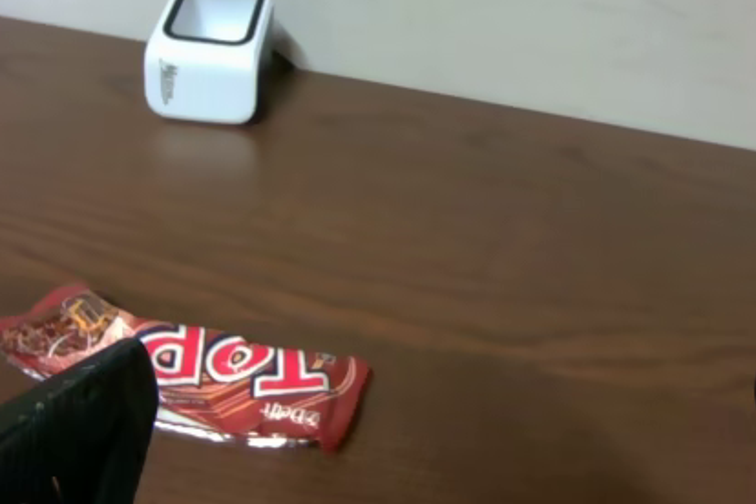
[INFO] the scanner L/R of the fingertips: left
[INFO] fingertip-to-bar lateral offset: 4.7 inches left
